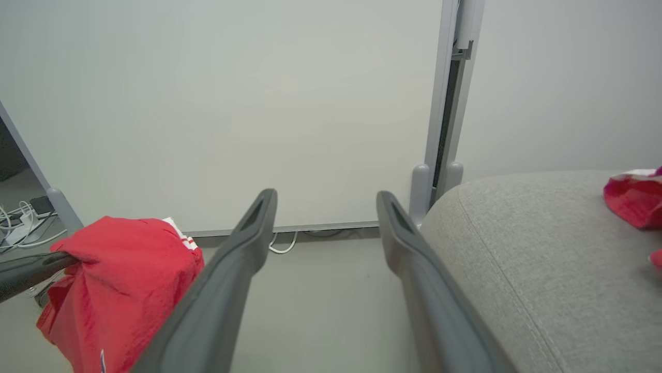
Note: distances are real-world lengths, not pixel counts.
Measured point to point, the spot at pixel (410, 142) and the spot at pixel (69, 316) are 23.5 inches apart.
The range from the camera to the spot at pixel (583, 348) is 5.9 inches.
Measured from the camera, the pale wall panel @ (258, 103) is 21.3 inches away.
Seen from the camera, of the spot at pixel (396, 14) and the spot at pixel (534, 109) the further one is the spot at pixel (534, 109).
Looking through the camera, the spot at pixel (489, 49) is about 19.3 inches away.
